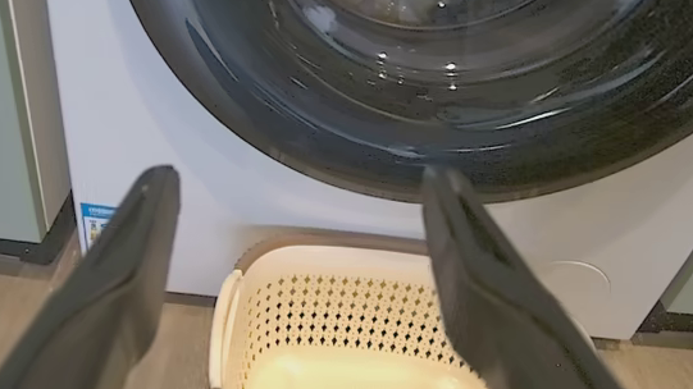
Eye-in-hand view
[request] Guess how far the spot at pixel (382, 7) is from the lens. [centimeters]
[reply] About 46.4 centimeters.
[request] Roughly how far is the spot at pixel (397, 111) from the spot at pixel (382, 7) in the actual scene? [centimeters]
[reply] About 8.1 centimeters.
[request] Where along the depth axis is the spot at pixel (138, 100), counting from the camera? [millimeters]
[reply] About 508 millimeters.
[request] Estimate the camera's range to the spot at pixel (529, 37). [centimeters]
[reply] About 47.1 centimeters.
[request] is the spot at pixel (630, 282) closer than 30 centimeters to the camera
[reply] No.
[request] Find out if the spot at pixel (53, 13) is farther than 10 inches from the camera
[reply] Yes.
